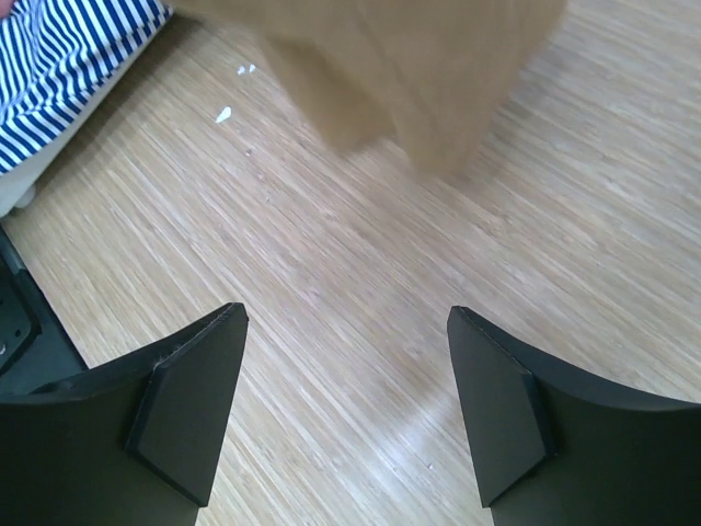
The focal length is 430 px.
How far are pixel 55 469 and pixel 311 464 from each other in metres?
0.225

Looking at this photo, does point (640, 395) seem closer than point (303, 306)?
Yes

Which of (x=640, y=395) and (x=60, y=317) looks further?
(x=60, y=317)

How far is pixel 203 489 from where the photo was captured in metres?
0.110

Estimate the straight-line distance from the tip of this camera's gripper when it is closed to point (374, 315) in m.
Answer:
0.122

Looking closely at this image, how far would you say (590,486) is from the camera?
0.064 meters

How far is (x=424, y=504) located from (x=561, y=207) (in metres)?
0.185

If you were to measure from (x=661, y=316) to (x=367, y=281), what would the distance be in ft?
0.528

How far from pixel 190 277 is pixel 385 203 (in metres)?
0.158

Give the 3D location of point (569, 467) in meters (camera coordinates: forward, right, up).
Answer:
(0.068, 0.035, -0.033)

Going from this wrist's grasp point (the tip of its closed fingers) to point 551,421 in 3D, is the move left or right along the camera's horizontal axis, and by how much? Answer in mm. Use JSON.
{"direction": "right", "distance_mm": 38}

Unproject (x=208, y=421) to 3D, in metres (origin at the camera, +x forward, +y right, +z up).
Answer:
(0.114, -0.038, -0.042)

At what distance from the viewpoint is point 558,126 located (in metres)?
0.258

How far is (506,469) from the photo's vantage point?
3.73 inches

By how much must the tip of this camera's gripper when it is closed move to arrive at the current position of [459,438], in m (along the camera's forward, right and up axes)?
(0.088, 0.063, -0.080)

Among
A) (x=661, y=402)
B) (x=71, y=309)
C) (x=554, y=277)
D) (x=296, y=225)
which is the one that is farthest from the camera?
(x=71, y=309)

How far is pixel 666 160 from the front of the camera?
23.4 cm

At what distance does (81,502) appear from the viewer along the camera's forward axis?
6.6 cm

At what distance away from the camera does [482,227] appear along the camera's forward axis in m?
0.259

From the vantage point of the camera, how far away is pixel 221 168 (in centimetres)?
33.8

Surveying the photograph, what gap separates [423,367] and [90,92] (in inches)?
13.43

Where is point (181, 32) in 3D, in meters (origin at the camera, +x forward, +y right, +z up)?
(0.390, -0.157, 0.211)

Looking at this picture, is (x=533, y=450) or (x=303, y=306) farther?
(x=303, y=306)

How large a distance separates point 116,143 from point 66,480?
15.47 inches

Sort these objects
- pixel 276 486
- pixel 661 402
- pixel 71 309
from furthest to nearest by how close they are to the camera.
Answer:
1. pixel 71 309
2. pixel 276 486
3. pixel 661 402

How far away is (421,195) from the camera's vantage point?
277mm

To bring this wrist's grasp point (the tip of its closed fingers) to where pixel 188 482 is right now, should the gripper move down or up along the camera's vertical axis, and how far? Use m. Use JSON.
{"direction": "down", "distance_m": 0.034}
